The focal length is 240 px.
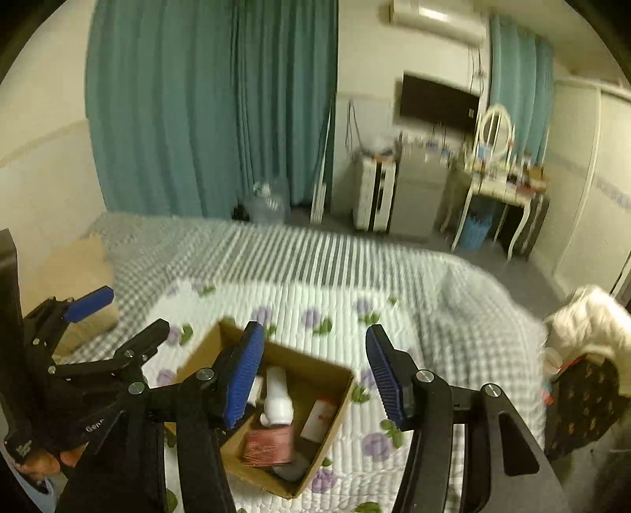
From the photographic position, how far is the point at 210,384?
0.07m

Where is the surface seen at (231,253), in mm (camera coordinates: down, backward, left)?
(-30, -613, 218)

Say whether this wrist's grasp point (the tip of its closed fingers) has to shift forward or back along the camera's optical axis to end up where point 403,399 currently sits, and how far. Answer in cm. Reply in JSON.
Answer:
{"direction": "back", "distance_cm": 6.1}

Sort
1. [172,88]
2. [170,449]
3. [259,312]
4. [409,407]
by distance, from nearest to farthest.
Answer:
[409,407], [170,449], [259,312], [172,88]

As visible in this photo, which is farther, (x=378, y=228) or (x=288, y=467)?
(x=378, y=228)

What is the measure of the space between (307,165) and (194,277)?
6.405ft

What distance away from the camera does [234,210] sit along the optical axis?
7.374 ft

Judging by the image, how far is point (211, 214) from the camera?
72.66 inches

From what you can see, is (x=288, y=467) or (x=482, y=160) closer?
(x=288, y=467)

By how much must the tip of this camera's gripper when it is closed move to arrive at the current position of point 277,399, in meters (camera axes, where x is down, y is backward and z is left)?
(0.163, -0.193, 0.056)

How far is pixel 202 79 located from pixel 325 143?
1.24 m

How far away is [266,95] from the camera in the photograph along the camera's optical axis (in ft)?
6.05

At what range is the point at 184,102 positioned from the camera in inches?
46.00

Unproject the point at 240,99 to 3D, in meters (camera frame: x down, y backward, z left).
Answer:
(-1.547, -1.813, 0.691)

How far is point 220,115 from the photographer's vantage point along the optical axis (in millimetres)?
1670

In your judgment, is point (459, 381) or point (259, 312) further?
point (259, 312)

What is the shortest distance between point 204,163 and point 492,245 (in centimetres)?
273.6

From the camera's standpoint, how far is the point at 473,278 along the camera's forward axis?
555mm

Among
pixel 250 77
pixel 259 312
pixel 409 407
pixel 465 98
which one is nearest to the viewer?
pixel 409 407

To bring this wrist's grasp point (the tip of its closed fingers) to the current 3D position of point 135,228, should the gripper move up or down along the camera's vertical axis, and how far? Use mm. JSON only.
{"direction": "up", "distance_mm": 164}

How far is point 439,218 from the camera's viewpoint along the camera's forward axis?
2.12 m

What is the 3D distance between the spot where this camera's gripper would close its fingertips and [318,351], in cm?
31.5

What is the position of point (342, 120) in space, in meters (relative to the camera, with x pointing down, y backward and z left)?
(-1.288, -1.884, -0.246)

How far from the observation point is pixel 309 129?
2014 mm

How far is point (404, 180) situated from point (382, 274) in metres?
1.46

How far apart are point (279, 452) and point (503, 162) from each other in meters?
2.61

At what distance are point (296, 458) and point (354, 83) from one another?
2354mm
